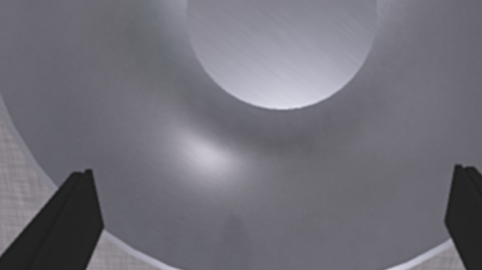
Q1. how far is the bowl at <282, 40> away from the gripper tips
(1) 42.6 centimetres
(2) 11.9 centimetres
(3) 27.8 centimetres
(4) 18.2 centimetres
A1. 2

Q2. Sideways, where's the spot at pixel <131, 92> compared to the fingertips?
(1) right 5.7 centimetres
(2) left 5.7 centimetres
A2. 2

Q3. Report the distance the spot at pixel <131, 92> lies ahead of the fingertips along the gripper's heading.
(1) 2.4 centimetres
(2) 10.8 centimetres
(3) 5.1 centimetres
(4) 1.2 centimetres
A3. 2

